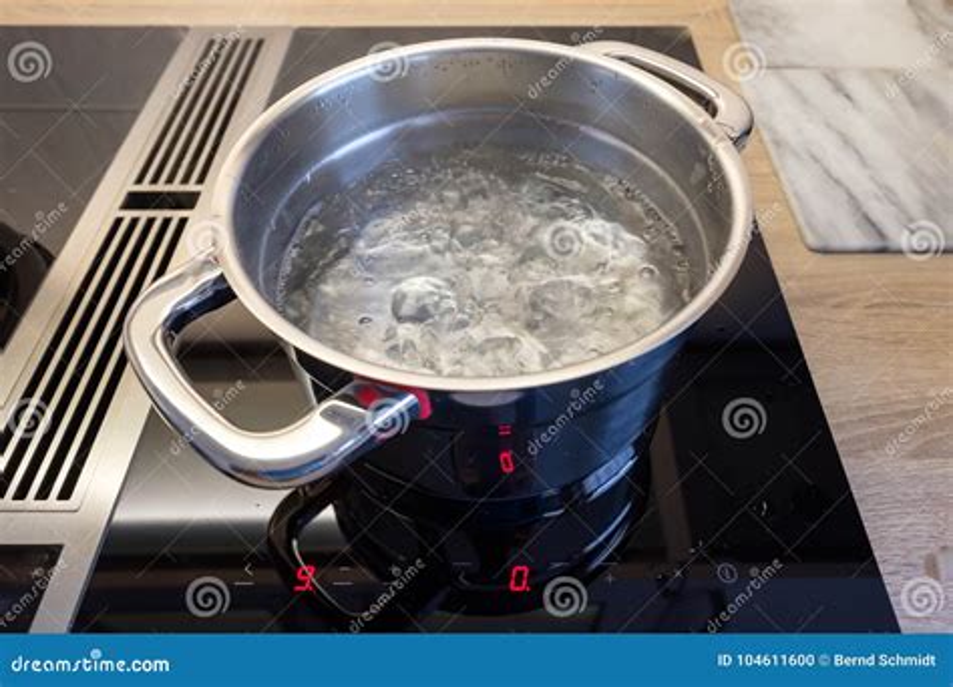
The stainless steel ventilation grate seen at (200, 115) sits 0.849 m from the camera.
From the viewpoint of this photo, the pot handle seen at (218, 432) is 0.524 m away.
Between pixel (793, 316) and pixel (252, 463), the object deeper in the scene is pixel (793, 316).
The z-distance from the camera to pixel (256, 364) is 0.681 m.
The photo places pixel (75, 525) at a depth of 0.613 m.
